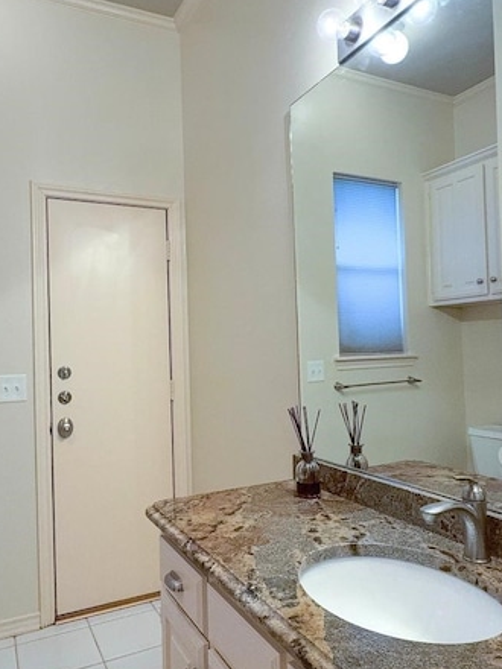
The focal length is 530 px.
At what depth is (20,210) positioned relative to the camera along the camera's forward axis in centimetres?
245

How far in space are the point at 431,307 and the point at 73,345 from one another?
70.8 inches

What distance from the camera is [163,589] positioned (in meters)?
1.41

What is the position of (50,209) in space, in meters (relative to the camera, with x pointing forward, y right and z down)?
(2.52, -0.97, -0.60)

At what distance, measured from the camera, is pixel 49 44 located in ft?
8.35

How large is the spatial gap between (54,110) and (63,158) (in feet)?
0.78

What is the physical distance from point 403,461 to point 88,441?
1.67m

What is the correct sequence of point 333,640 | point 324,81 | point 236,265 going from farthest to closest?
point 236,265 → point 324,81 → point 333,640

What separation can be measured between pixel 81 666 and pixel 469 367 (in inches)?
76.6

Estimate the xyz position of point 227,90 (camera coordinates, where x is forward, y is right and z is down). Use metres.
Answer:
(2.35, -0.11, -1.08)

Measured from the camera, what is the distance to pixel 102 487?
2600mm

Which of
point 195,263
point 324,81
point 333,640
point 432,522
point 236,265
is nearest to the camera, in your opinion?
point 333,640

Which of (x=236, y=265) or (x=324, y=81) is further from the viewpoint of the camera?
(x=236, y=265)

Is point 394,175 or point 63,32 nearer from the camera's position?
point 394,175

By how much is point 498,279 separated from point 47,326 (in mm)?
2009

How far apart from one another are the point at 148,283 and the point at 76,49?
120 centimetres

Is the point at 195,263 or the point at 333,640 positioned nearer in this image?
the point at 333,640

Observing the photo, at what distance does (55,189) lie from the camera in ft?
8.27

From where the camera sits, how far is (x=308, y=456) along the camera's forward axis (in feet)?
5.13

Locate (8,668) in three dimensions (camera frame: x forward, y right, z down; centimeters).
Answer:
(210, -100, 137)

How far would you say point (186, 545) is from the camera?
1180mm

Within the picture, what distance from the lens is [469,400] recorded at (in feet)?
4.06

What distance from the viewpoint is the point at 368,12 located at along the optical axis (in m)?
1.51
